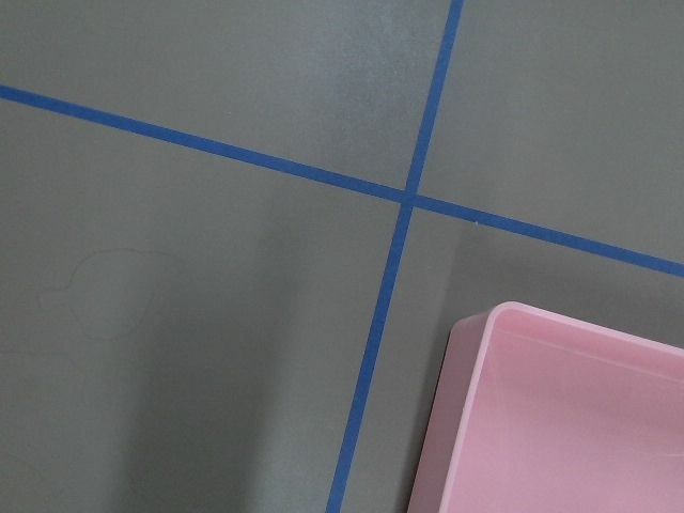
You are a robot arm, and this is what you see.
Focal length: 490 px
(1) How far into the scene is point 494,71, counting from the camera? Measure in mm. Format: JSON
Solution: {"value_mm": 403}
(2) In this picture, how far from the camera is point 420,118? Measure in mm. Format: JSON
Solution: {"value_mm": 395}
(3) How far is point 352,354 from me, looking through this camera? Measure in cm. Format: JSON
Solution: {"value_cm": 37.1}
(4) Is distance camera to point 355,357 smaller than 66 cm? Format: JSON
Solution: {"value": true}
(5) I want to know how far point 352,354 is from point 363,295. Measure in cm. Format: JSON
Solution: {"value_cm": 4.5}
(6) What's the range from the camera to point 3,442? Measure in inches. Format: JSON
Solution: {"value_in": 13.8}
